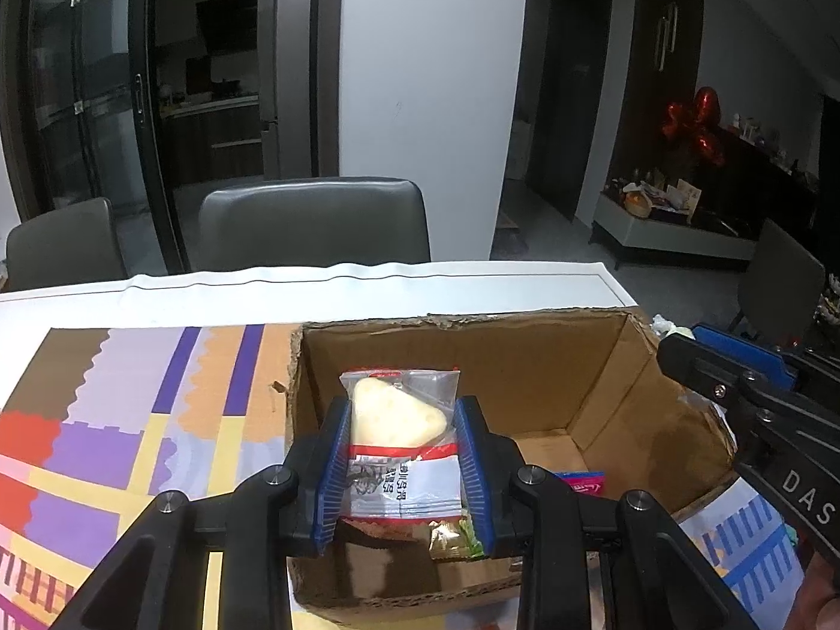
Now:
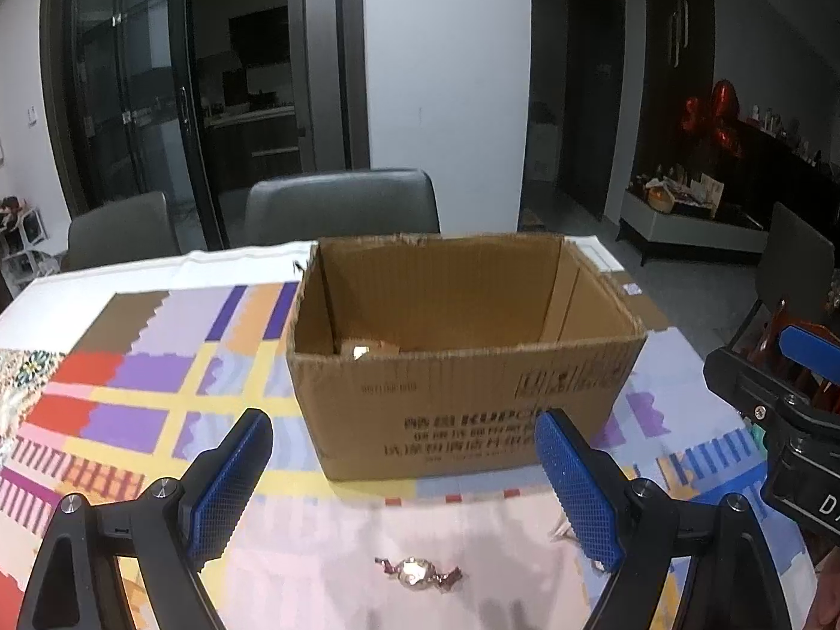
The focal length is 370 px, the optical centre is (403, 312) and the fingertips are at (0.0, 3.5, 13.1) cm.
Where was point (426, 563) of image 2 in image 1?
out of view
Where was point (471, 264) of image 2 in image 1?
[512, 342]
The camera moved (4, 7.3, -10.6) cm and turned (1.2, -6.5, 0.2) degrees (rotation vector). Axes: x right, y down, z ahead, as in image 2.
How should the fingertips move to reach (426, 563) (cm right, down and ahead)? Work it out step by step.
Match in image 1: out of view, so can't triangulate
Estimated depth ≈ 21.9 cm
Right of the camera ≈ 1.7 cm
Down from the camera ≈ 17.8 cm
Offset = (right, down, depth) − fingertips = (1.7, 17.8, 21.9) − (0.0, 3.5, 13.1) = (1.7, 14.3, 8.8) cm
Is that point where the fingertips would close? no
